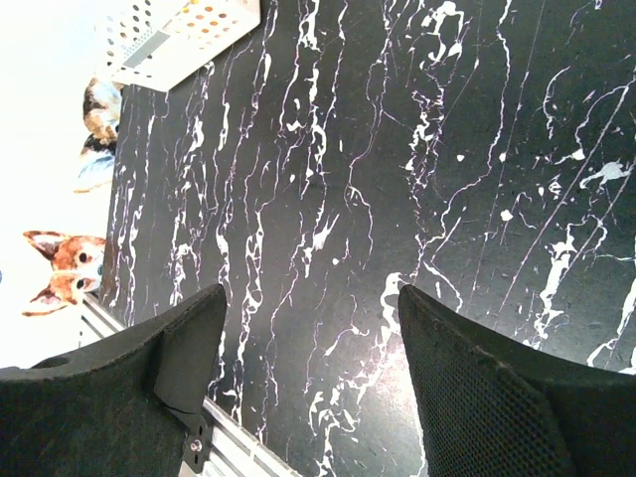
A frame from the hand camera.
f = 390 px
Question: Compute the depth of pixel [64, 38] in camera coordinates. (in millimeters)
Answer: 592 mm.

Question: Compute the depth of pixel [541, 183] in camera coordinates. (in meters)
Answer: 0.225 m.

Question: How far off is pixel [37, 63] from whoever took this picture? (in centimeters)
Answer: 57.4 cm.

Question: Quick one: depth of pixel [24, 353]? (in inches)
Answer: 25.4 in.

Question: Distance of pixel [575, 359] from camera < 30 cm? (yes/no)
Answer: Yes.

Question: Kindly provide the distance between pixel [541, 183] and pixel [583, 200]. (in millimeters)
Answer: 24 mm.

